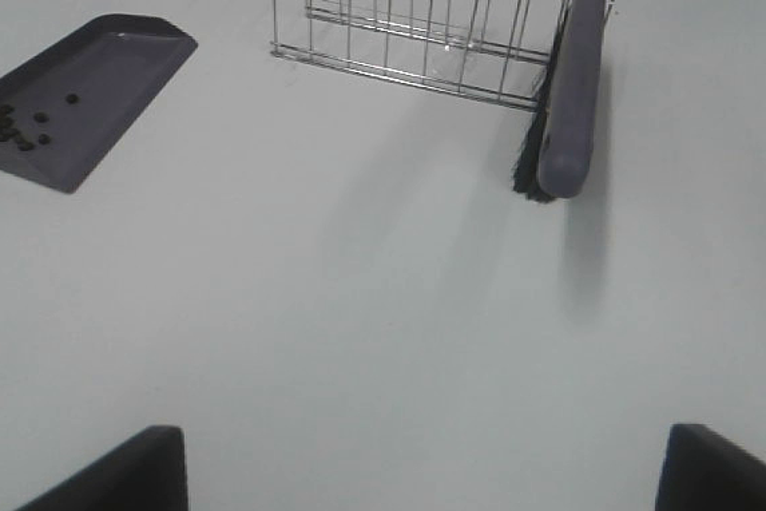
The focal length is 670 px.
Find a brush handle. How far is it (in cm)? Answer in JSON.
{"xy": [567, 139], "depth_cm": 35.8}
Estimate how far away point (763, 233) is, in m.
0.532
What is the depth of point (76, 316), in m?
0.430
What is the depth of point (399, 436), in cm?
39.4
